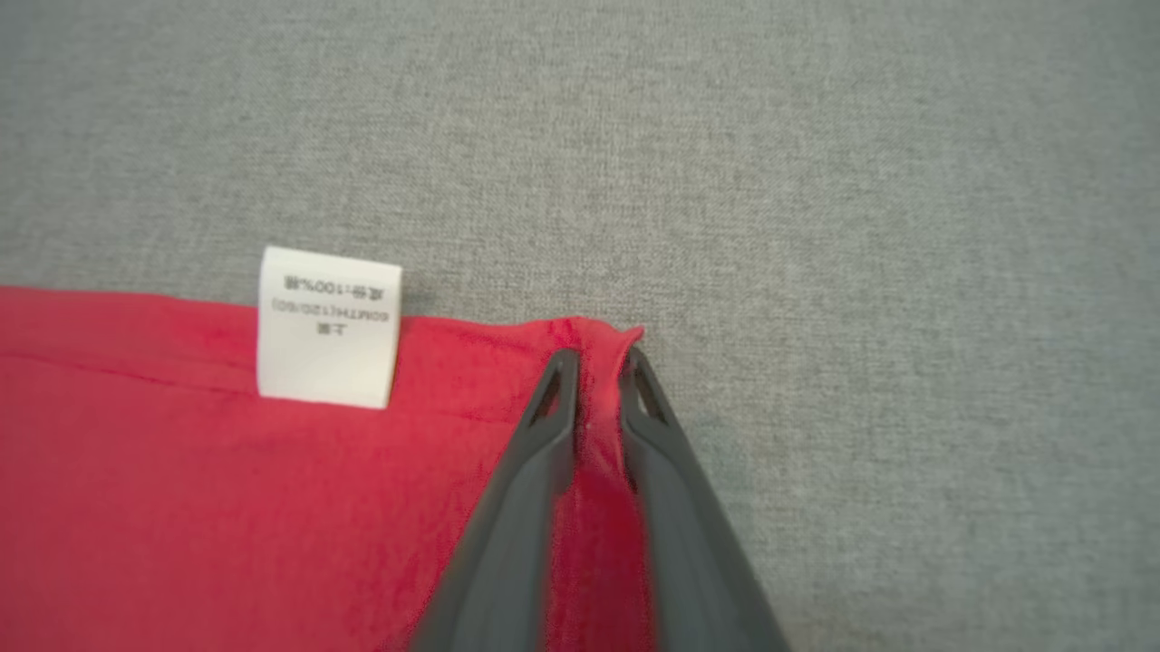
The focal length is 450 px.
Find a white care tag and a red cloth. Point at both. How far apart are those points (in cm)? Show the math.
White care tag: at (328, 295), depth ≈ 9.0 cm
Red cloth: at (231, 519), depth ≈ 8.9 cm
Offset across the image ≈ 5.0 cm
Depth offset = 9.0 - 8.9 = 0.1 cm
Straight-line distance = √(offset across the image² + depth offset²) = √(5.0² + 0.1²) = 5.0 cm
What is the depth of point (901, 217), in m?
0.11
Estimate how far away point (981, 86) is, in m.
0.13
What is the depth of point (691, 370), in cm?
10.2
